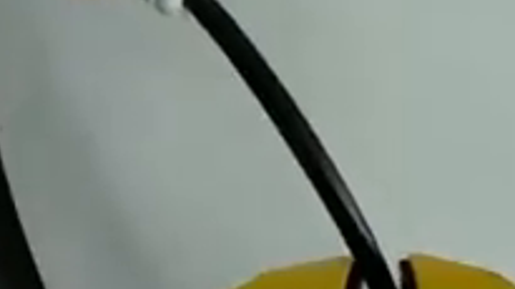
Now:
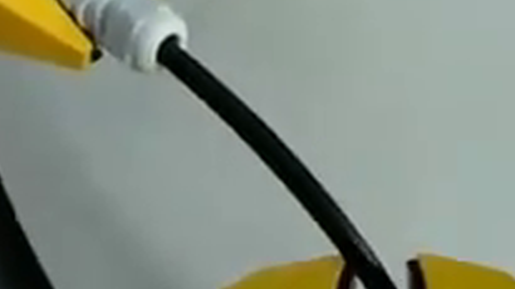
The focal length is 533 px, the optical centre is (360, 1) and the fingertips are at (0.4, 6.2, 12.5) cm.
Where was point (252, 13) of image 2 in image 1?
out of view
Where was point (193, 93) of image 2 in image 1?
[215, 43]
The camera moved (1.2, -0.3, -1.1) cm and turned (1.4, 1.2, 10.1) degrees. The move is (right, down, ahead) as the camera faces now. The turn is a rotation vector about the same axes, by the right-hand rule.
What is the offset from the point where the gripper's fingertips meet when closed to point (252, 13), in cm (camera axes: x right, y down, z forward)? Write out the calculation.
In image 1: out of view, so can't triangulate
Depth: about 34.8 cm
Right of the camera = (x - centre x) * depth / focal length = (252 - 360) * 34.8 / 533 = -7.1 cm
Down from the camera = (y - centre y) * depth / focal length = (13 - 1) * 34.8 / 533 = 0.8 cm
From the fingertips = (right, down, depth) - fingertips = (-7.1, 0.8, 34.8) - (0.4, 6.2, 12.5) = (-7.5, -5.4, 22.3) cm
Between the fingers? no
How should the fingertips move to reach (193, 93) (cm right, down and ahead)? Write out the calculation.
In image 1: (215, 43)
Lens distortion: too large to triangulate
Depth: about 12.0 cm
Right of the camera: about -3.9 cm
Down from the camera: about 2.2 cm
From the fingertips = (right, down, depth) - fingertips = (-3.9, 2.2, 12.0) - (0.4, 6.2, 12.5) = (-4.3, -4.0, -0.5) cm
Between the fingers? no
